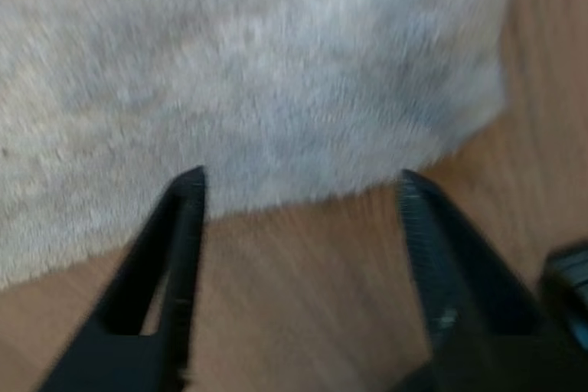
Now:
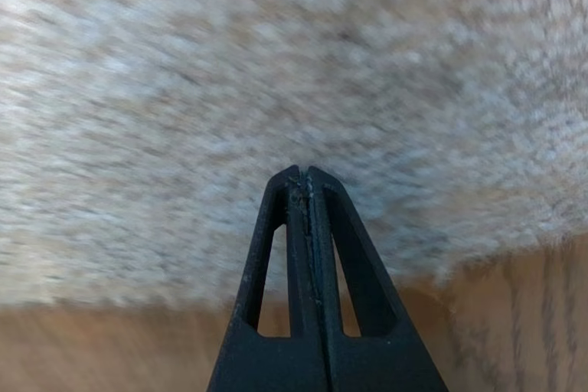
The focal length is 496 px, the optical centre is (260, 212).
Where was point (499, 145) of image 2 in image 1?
[474, 84]
